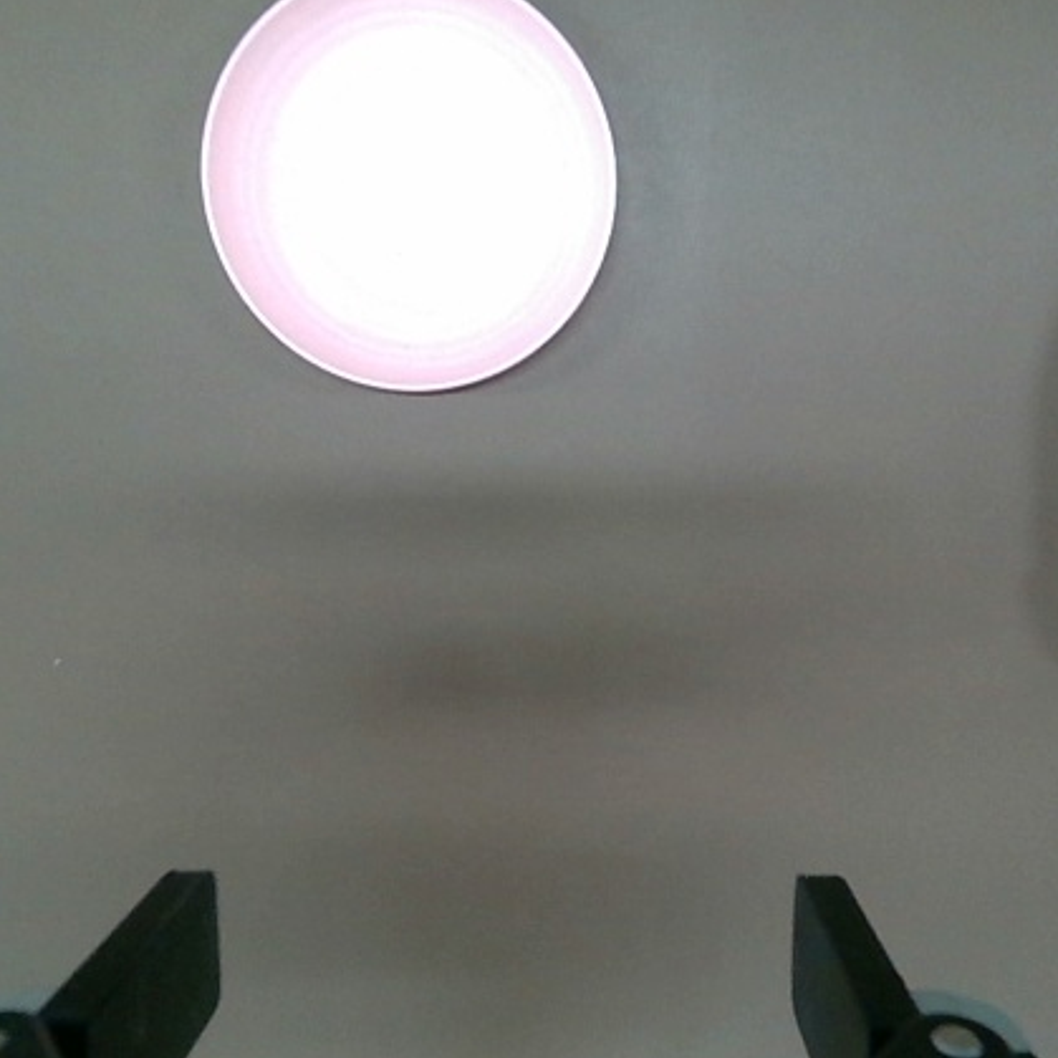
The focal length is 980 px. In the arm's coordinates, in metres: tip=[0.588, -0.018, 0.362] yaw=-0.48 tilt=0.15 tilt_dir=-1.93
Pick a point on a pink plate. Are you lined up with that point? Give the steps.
Pink plate: at (407, 142)
Spot straight below the gripper: (538, 480)
Offset right in the picture ~ -0.060 m
Offset up in the picture ~ 0.170 m
Picture right, in the arm's axes = (cos(yaw), sin(yaw)) = (cos(-0.48), sin(-0.48)) = (0.887, -0.462)
Picture up, in the arm's axes = (-sin(yaw), cos(yaw)) = (0.462, 0.887)
Move = offset right * picture right + offset up * picture up = -0.060 * (0.887, -0.462) + 0.170 * (0.462, 0.887) = (0.025, 0.179) m
Goal = tip + move = (0.588, -0.018) + (0.025, 0.179) = (0.613, 0.161) m
Length of the move = sqrt(0.025**2 + 0.179**2) = 0.181 m
Lined up (within 0.02 m)? 0.181 >= 0.02, so no
